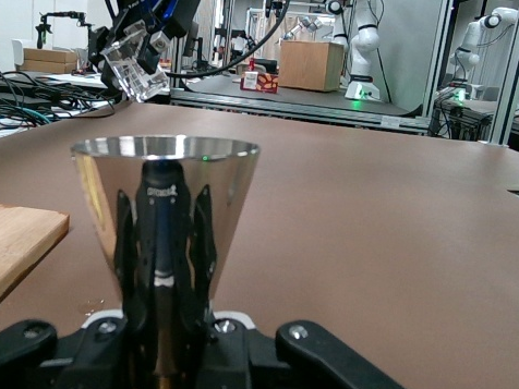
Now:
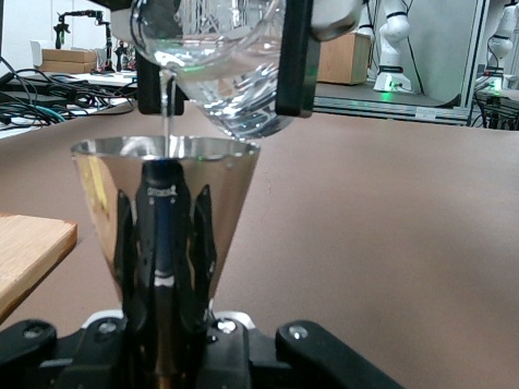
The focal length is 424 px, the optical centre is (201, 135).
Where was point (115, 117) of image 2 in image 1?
[97, 120]
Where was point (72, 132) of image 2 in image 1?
[59, 133]
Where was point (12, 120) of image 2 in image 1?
[0, 121]
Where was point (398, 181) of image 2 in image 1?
[349, 183]
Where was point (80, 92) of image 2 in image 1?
[63, 94]
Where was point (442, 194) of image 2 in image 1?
[384, 195]
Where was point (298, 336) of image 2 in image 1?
on the gripper
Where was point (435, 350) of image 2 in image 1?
[349, 310]
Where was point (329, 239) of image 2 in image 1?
[282, 230]
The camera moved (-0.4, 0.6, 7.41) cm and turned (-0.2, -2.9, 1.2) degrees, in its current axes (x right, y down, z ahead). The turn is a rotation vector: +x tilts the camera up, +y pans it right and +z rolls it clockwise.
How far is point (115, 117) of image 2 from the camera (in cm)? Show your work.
In image 1: (97, 120)
Lens distortion: small
With the camera's turn undone = (97, 120) rotated by (0.2, 2.9, -1.2) degrees = (119, 121)
Parallax in x = 119 - 115 = 4 px, too small to triangulate
Estimated depth ≈ 100.4 cm
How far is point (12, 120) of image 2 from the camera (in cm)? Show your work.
In image 1: (0, 121)
Lens distortion: small
With the camera's turn undone = (0, 121) rotated by (0.2, 2.9, -1.2) degrees = (25, 124)
Parallax in x = 25 - 12 = 13 px
Pixels from centre = 25 - 201 = -176 px
Depth = (focal length · move right - pixels from centre · move ahead) / parallax = (424 · (-0.4) - (-176) · 7.41) / 13 = (-169.6 - (-1304.16)) / 13 = 1134.56 / 13 = 87.3 cm
